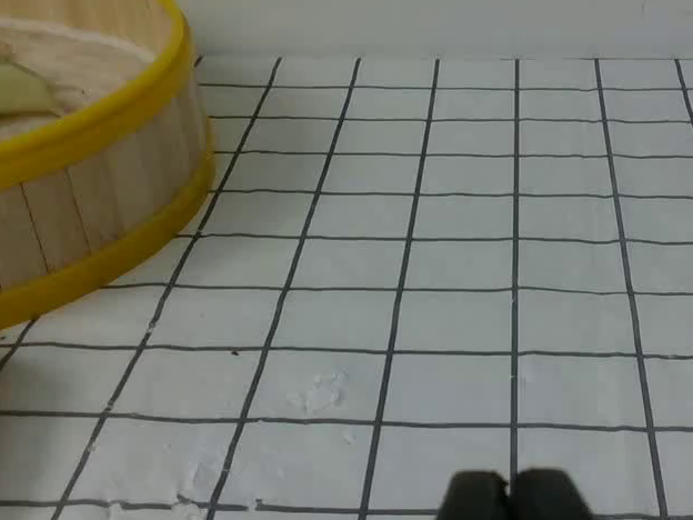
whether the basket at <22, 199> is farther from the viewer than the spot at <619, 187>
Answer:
No
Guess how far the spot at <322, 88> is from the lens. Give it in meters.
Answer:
Estimated at 0.586 meters.
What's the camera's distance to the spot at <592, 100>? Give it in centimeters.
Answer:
Estimated at 54.2 centimeters.
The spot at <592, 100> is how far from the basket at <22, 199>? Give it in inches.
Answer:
I'd say 11.8 inches.
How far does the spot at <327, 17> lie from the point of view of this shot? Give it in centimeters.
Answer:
Approximately 60.1 centimeters.
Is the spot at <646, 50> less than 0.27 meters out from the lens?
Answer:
No
